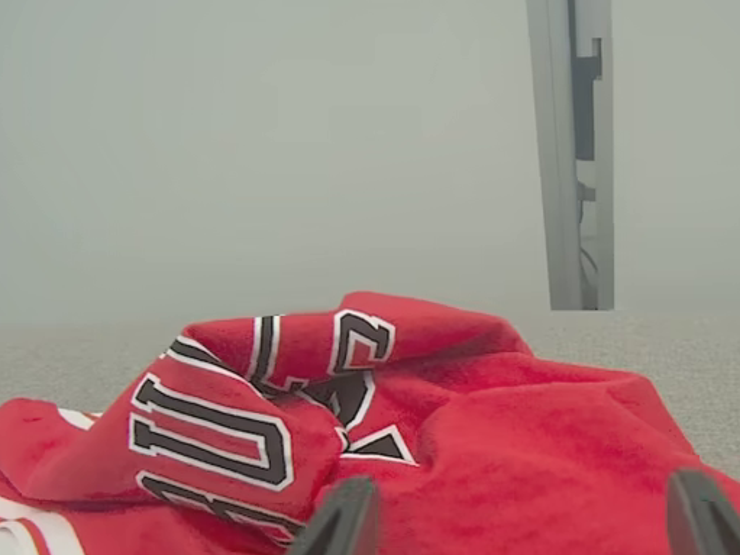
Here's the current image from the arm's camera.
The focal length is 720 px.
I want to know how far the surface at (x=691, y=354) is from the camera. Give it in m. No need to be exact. 0.36
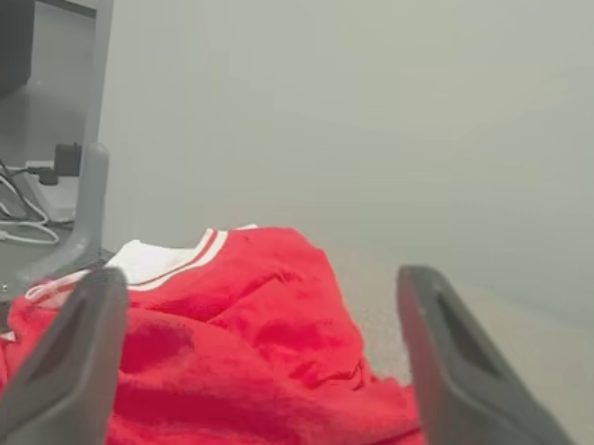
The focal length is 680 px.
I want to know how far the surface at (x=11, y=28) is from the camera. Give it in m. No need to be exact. 1.91
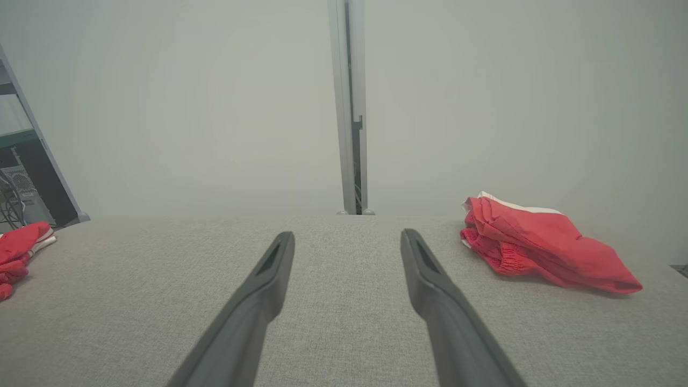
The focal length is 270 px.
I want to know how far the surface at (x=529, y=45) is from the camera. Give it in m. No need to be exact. 0.54
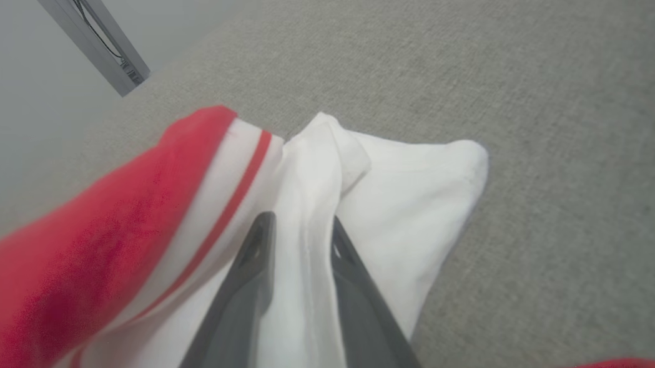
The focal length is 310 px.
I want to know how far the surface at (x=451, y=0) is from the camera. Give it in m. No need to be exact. 0.21
